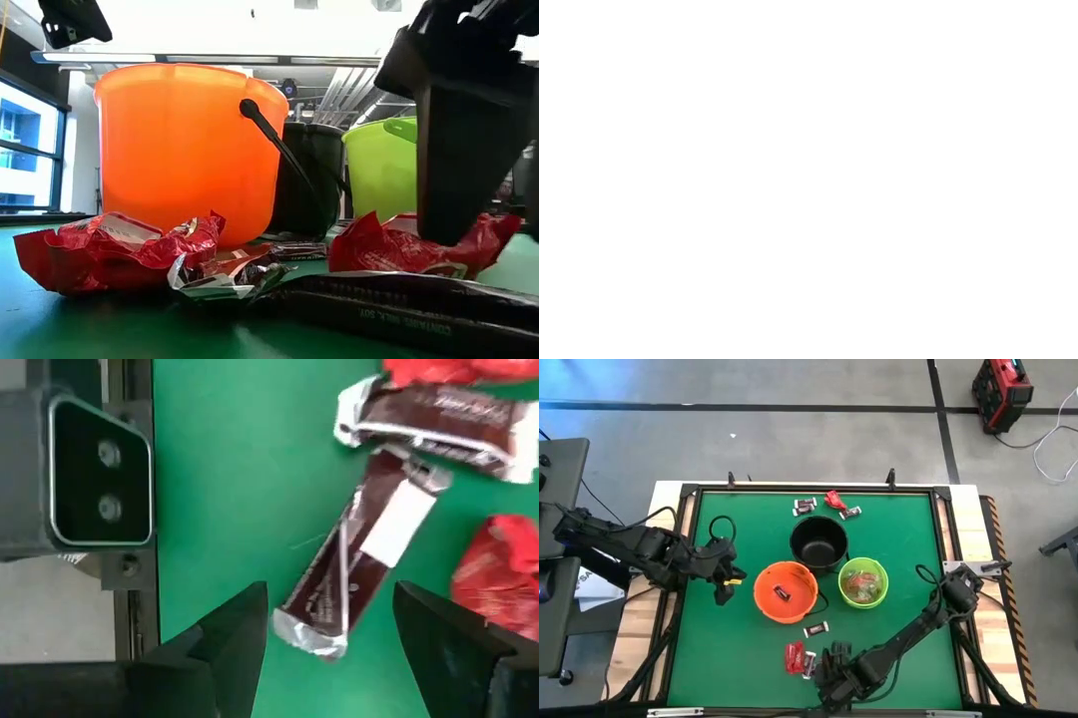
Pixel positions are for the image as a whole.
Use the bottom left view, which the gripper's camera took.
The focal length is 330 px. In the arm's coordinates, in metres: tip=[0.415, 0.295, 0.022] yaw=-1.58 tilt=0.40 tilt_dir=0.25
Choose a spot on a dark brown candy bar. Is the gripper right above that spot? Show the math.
Dark brown candy bar: pixel (356, 562)
Going straight down, the gripper lands at: (337, 591)
Error right in the image ~ 0.007 m
Error up in the image ~ 0.010 m
Image right, in the arm's axes = (cos(yaw), sin(yaw)) = (cos(-1.58), sin(-1.58)) = (-0.009, -1.000)
Image up, in the arm's axes = (-sin(yaw), cos(yaw)) = (1.000, -0.009)
Move = error right * image right + error up * image up = 0.007 * (-0.009, -1.000) + 0.010 * (1.000, -0.009) = (0.010, -0.007) m
New position = tip + move = (0.415, 0.295) + (0.010, -0.007) = (0.425, 0.288) m
Distance to move = sqrt(0.010**2 + (-0.007)**2) = 0.012 m
Lined up (within 0.02 m)? 0.012 < 0.02, so yes
